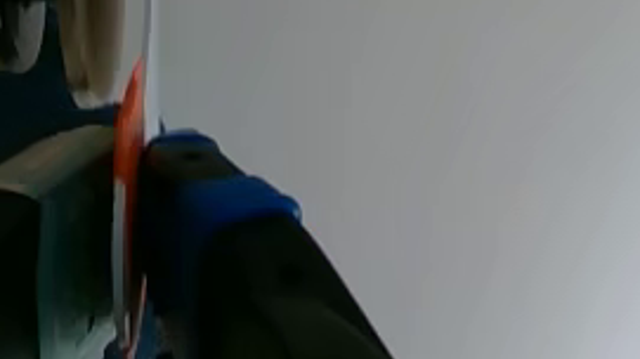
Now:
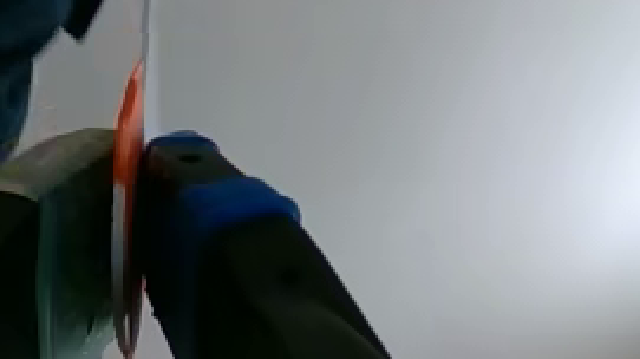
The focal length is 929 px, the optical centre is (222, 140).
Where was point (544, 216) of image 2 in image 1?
out of view
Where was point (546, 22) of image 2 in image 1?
[623, 358]
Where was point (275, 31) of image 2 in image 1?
out of view
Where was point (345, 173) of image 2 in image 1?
out of view
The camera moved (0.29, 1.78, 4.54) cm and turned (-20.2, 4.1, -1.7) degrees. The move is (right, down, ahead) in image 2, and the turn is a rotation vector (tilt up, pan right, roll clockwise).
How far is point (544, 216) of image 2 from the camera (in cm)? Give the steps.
Same point in image 1: out of view, so can't triangulate
Estimated depth ~ 183.5 cm
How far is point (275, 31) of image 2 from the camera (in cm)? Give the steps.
Same point in image 1: out of view, so can't triangulate
Estimated depth ~ 140.3 cm
